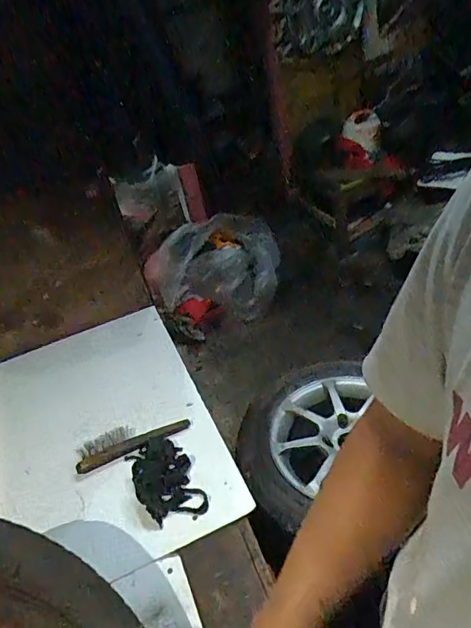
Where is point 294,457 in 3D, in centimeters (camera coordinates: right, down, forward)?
(14.2, 34.5, 114.0)

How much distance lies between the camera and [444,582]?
0.267m

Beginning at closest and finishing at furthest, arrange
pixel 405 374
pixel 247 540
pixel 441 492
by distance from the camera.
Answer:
pixel 441 492
pixel 405 374
pixel 247 540

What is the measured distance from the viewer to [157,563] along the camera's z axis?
2.280ft

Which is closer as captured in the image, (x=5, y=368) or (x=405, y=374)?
(x=405, y=374)

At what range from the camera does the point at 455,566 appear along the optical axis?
25.4cm

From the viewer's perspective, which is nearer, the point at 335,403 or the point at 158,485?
the point at 158,485

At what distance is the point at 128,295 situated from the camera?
139.8cm

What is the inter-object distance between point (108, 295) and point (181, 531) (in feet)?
2.436

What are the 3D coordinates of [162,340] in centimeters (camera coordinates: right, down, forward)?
(-17.1, 6.2, 110.9)

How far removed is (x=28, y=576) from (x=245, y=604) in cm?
28.7

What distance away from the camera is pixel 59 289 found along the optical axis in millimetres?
1088

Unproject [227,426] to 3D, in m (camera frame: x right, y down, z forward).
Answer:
(-0.024, 0.321, 1.351)

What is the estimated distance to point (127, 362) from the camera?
1071 mm

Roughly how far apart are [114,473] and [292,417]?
55.3 cm

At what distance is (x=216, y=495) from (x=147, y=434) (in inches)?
6.75

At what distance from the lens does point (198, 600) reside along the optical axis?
0.653 metres

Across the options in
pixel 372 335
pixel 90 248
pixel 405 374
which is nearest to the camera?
pixel 405 374

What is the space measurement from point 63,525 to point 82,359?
1.327 feet

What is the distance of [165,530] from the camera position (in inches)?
28.70

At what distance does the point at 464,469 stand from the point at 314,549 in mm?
202

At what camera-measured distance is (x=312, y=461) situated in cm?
112.9

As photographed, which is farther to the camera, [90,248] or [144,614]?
[90,248]
